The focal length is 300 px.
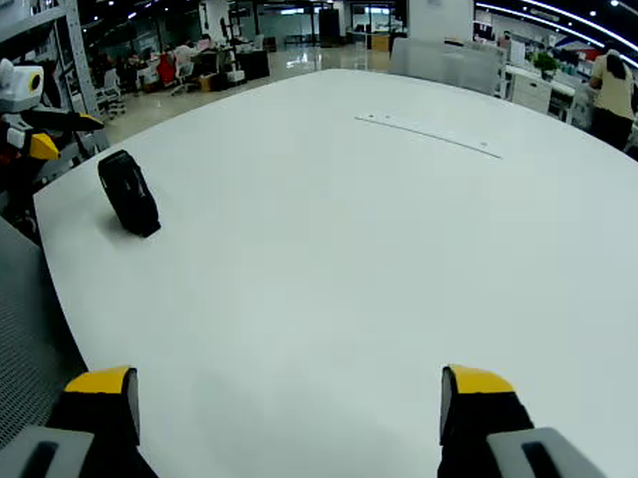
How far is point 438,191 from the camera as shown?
351 millimetres

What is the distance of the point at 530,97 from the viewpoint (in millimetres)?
2185

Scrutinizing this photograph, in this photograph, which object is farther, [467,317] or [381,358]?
[467,317]

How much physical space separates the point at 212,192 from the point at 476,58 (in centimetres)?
116.5

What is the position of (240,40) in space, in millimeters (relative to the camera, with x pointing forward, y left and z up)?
(4282, 1306, 3513)

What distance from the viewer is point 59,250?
0.278 m

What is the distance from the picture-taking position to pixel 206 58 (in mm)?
3950

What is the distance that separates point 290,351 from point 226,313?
0.060 meters

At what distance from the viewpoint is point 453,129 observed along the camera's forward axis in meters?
0.535

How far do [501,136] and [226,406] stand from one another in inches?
26.02

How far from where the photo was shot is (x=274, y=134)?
19.86 inches

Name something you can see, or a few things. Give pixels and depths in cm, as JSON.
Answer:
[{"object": "tape measure", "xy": [127, 192], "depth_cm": 27.6}]

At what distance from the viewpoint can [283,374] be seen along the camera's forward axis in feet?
0.600

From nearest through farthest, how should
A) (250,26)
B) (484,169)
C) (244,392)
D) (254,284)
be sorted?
(244,392) → (254,284) → (484,169) → (250,26)

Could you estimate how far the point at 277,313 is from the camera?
0.726ft

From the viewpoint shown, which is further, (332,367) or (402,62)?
(402,62)

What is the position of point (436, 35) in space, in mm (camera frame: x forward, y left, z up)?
(4375, -2332, 3791)

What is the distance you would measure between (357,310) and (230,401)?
4.46 inches
